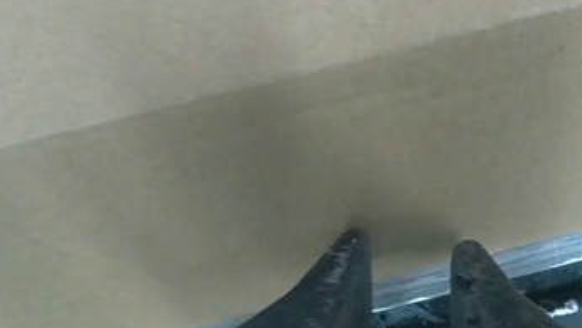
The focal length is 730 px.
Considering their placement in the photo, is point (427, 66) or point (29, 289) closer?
point (427, 66)

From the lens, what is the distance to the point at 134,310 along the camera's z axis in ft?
0.54

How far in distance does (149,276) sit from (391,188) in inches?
2.09

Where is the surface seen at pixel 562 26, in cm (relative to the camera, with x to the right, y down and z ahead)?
(4.6, -2.4, 11.9)

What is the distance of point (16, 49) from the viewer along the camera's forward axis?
0.12 m

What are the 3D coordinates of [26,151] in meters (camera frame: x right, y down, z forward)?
(-0.043, -0.002, 0.131)

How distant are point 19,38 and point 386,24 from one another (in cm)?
5.8

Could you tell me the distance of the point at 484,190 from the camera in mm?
147

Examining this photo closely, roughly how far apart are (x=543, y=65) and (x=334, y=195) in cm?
4.7

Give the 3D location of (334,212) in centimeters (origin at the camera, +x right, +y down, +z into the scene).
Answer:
(0.9, 1.0, 14.8)

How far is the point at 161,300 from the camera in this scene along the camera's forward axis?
16.3 centimetres

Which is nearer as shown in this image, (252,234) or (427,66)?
(427,66)

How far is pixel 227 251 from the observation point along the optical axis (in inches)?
6.04

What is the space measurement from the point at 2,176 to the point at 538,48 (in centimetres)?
9.5

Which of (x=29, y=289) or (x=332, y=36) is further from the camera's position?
(x=29, y=289)

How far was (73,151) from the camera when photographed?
13.2 centimetres

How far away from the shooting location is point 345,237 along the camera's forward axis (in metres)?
0.14

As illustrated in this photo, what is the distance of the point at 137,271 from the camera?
0.15 metres

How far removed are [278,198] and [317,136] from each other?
1.7 cm

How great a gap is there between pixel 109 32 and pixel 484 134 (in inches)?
2.68

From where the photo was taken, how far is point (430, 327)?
0.18 metres
